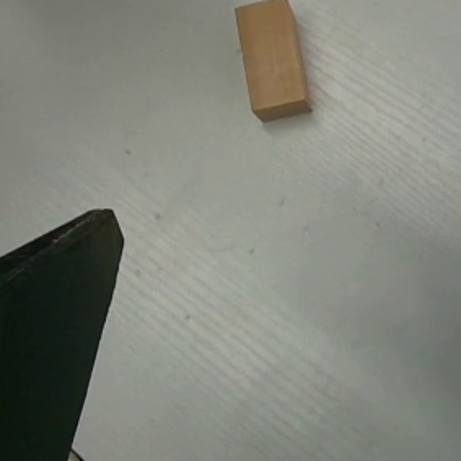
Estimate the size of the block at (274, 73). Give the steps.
Actual span ≈ 5.2 cm
Edge pixels: (262, 2), (282, 116)
Apparent span = √((282 - 262)² + (116 - 2)²) = 116 px
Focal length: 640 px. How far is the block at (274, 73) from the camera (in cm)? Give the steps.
Depth = focal length · actual span / apparent span = 640 · 5.2 / 116 = 28.7 cm
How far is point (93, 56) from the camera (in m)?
0.33
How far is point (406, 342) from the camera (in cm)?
27.7
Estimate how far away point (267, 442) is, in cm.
27.8
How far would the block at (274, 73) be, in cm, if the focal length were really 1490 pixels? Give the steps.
Depth = focal length · actual span / apparent span = 1490 · 5.2 / 116 = 66.8 cm
